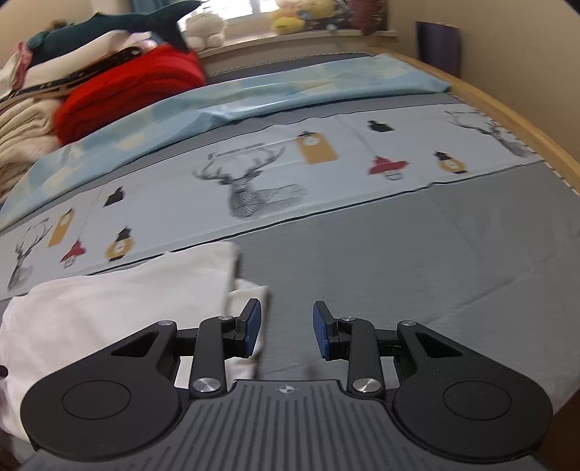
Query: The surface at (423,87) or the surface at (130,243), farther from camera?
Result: surface at (423,87)
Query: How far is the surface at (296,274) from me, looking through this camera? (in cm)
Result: 32.7
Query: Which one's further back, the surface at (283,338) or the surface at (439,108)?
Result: surface at (439,108)
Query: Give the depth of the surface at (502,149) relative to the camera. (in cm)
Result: 44.8
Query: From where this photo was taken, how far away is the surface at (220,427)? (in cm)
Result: 4.4
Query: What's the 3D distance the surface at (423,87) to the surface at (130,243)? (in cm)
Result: 89.7
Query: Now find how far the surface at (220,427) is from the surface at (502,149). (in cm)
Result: 69.3
